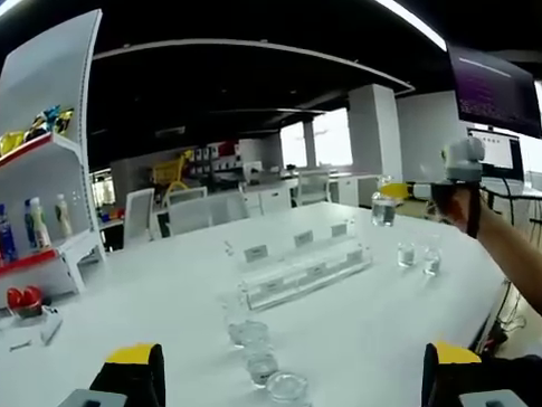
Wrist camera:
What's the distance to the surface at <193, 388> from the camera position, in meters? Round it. approx. 0.25 m
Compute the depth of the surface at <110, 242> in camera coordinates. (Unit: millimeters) approx. 2512 mm
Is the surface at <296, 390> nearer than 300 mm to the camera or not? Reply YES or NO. YES
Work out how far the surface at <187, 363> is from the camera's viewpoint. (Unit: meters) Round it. approx. 0.30 m
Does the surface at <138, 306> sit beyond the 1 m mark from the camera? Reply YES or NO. NO
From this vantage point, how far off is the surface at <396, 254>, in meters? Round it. approx. 0.61 m
